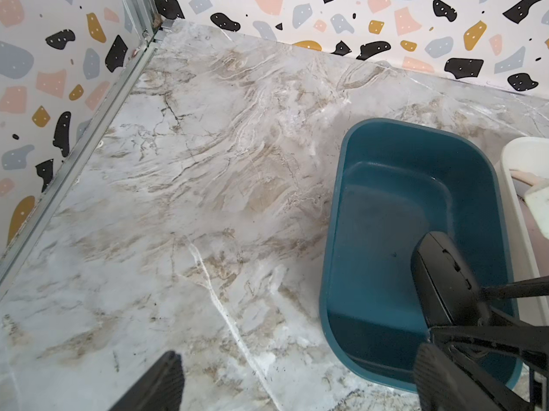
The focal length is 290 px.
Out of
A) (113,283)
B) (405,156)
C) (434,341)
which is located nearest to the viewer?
(434,341)

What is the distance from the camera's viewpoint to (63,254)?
309 millimetres

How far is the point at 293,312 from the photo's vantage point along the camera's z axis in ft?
0.94

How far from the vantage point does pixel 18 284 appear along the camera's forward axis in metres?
0.30

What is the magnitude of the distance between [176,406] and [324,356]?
20.8 centimetres

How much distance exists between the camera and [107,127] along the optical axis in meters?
0.38

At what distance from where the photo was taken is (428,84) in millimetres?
431

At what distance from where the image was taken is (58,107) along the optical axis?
1.261ft

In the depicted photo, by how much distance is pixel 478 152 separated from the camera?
0.964 feet

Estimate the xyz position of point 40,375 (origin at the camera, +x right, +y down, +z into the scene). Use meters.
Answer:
(-0.198, 0.135, 0.263)

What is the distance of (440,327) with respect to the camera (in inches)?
7.64

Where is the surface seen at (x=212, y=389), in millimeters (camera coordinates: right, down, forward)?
(-53, 149, 259)

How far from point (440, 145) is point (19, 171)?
0.48 m

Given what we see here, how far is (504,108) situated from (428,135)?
210mm

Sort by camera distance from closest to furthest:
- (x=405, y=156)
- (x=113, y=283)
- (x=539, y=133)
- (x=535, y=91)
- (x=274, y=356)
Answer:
(x=274, y=356), (x=113, y=283), (x=405, y=156), (x=539, y=133), (x=535, y=91)

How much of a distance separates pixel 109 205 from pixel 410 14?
46.0 centimetres

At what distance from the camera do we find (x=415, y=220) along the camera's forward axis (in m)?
0.33

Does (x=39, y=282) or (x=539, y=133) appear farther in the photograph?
(x=539, y=133)

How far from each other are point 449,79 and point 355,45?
0.515 feet

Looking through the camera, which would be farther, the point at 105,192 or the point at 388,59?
the point at 388,59

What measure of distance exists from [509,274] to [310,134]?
0.26m

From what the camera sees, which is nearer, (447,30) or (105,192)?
(105,192)

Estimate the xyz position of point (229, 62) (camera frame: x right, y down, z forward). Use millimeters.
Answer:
(-66, -202, 438)
